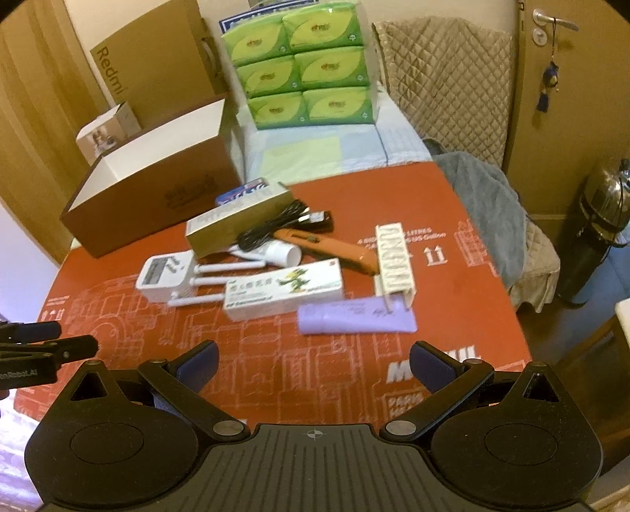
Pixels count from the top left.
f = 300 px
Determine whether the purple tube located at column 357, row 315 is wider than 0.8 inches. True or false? True
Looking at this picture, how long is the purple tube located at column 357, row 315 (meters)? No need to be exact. 0.11 meters
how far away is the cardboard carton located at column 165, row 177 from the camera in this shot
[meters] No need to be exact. 0.38 meters
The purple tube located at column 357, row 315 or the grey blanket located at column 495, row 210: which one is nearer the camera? The purple tube
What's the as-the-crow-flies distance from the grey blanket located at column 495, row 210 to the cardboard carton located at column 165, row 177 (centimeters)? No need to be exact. 73 centimeters
